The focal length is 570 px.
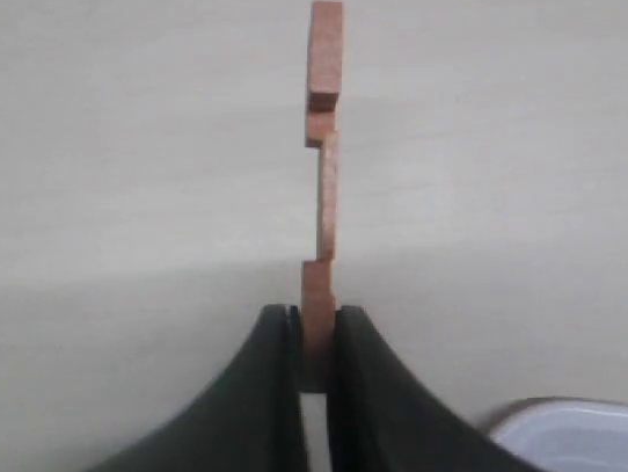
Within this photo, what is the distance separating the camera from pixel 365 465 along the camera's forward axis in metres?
0.063

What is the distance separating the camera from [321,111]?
11.1 centimetres

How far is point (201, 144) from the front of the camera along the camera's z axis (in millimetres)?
172

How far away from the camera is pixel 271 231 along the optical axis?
169 mm

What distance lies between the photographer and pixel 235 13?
17.5cm

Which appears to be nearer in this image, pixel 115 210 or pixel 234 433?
pixel 234 433

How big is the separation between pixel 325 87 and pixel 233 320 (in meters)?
0.087

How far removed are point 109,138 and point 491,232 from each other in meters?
0.118

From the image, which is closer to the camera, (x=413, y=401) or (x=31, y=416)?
(x=413, y=401)

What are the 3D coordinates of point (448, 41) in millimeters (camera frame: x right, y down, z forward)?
(41, -59, 172)

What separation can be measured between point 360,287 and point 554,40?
0.310 ft

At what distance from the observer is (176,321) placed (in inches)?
6.62

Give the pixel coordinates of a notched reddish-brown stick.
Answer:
(322,168)

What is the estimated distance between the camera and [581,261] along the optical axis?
0.543ft

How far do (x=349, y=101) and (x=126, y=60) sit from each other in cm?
6.9

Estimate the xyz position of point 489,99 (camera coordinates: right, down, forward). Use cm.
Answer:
(5.3, -4.1, 17.0)

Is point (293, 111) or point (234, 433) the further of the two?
point (293, 111)

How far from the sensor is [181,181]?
17.1 centimetres
